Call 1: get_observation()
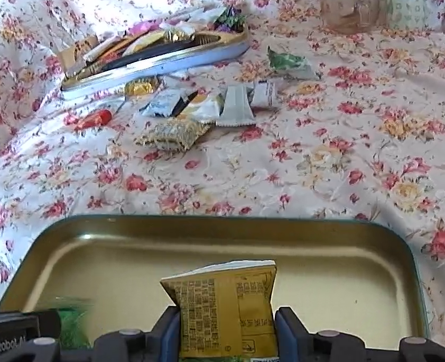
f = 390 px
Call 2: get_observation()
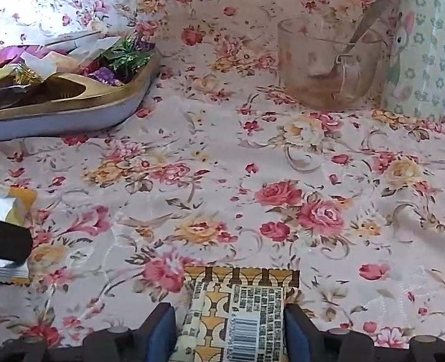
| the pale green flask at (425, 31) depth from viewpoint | 0.306 metres |
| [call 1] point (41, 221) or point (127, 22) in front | point (41, 221) |
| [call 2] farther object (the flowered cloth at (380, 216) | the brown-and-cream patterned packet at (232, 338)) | the flowered cloth |
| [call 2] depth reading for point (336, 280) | 0.182 metres |
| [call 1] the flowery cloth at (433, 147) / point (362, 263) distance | 0.139 metres |
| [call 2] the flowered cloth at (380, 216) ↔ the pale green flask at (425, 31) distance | 0.201 metres |
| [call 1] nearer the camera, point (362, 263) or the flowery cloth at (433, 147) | point (362, 263) |
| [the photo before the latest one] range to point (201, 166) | 0.383 metres |
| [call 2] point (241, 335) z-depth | 0.125 metres |
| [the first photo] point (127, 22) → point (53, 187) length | 0.423 metres |
